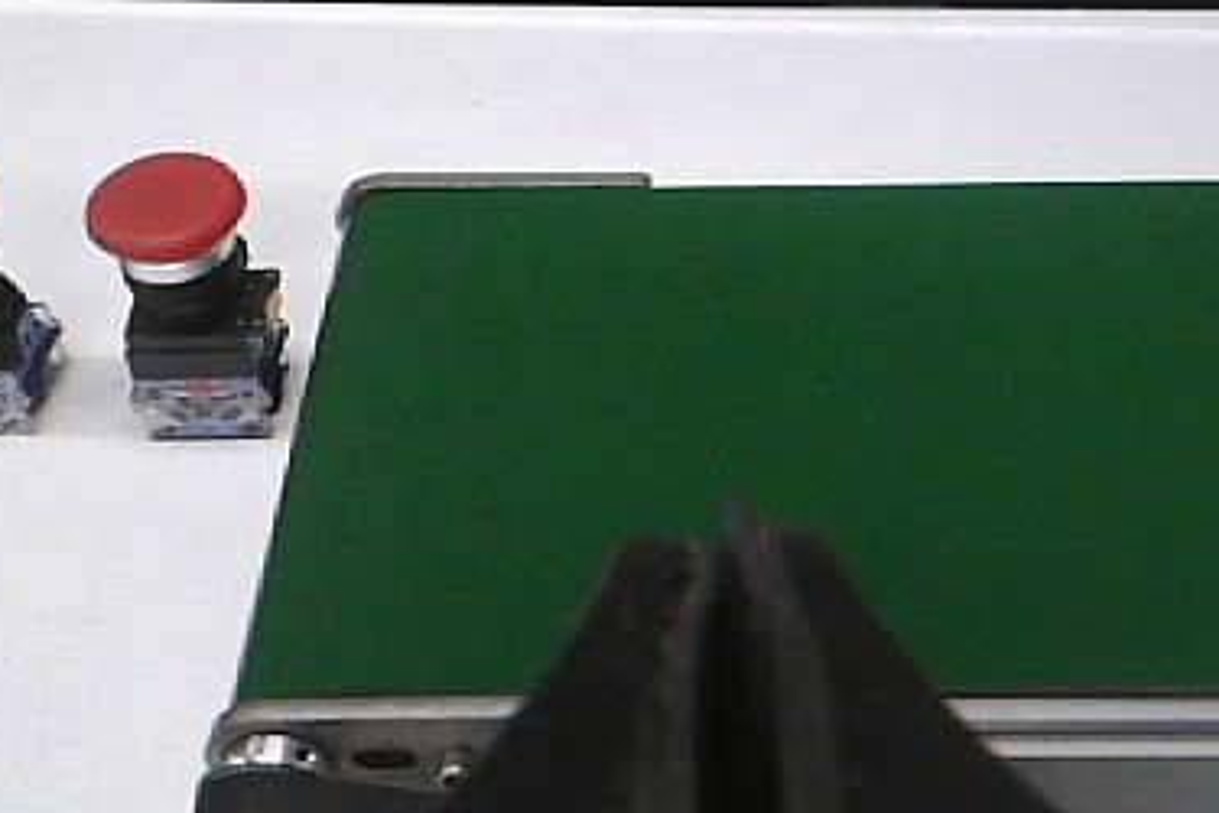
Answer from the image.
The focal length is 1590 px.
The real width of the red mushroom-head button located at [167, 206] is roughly 3.7 cm.
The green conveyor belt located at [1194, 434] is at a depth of 34.8 cm.
